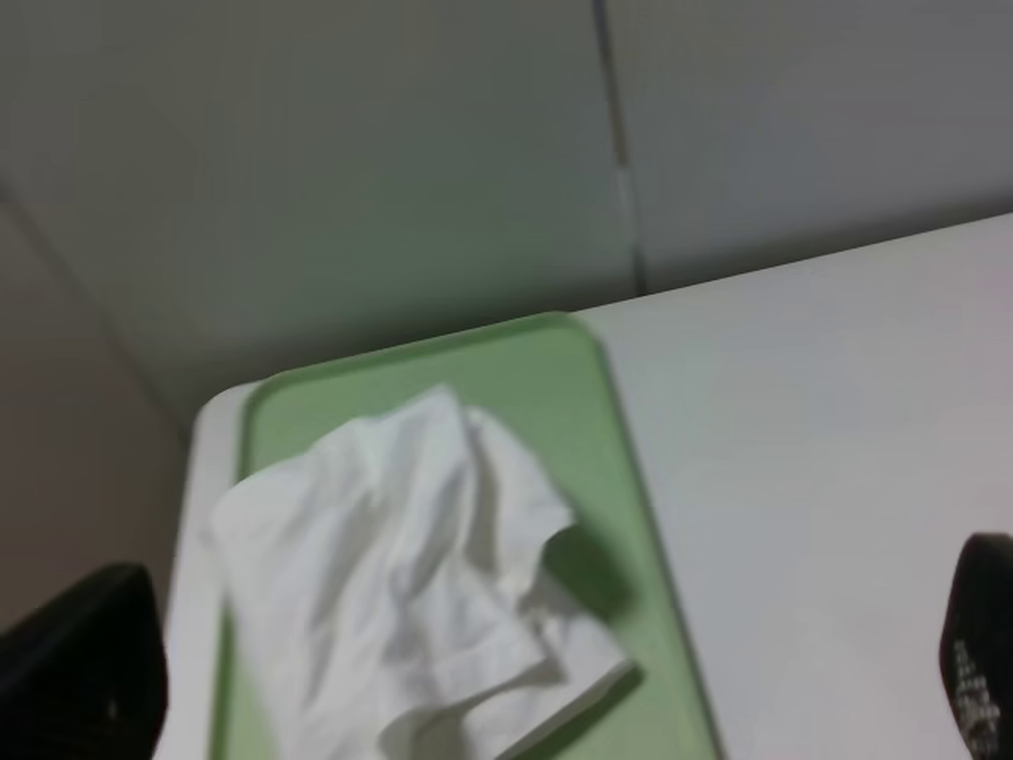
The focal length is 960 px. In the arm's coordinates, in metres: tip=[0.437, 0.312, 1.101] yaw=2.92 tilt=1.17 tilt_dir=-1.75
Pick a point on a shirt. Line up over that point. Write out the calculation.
Shirt: pixel (398, 586)
Spot straight below the gripper: below the picture
Offset right in the picture ≈ -0.085 m
Offset up in the picture ≈ 0.184 m
Picture right, in the arm's axes = (cos(yaw), sin(yaw)) = (cos(2.92), sin(2.92)) = (-0.976, 0.220)
Picture up, in the arm's axes = (-sin(yaw), cos(yaw)) = (-0.220, -0.976)
Move = offset right × picture right + offset up × picture up = -0.085 × (-0.976, 0.220) + 0.184 × (-0.220, -0.976) = (0.042, -0.198) m
Goal = tip + move = (0.437, 0.312) + (0.042, -0.198) = (0.479, 0.114) m
Length of the move = √(0.042² + (-0.198)²) = 0.202 m
Lined up before moving (within 0.02 m)? 0.202 ≥ 0.02, so no
